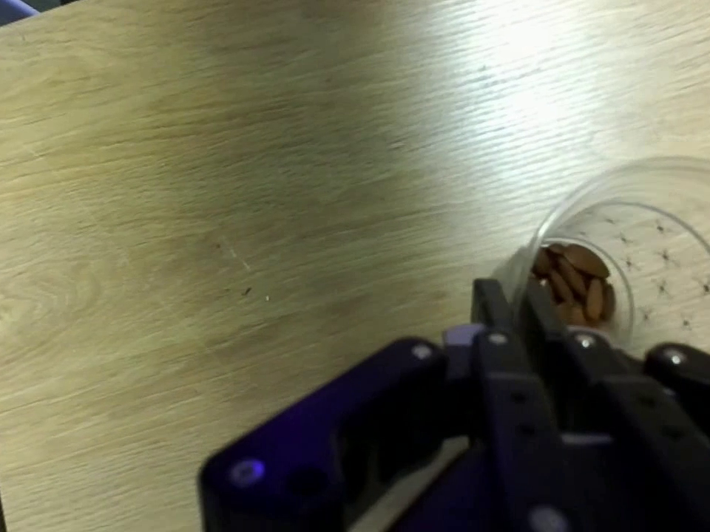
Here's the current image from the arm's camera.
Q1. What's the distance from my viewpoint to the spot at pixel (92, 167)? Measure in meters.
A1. 0.337

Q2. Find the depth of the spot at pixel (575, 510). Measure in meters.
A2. 0.068

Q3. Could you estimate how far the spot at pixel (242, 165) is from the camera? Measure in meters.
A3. 0.316

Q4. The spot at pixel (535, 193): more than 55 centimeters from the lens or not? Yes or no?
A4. no

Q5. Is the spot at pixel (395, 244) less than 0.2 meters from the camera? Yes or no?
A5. no

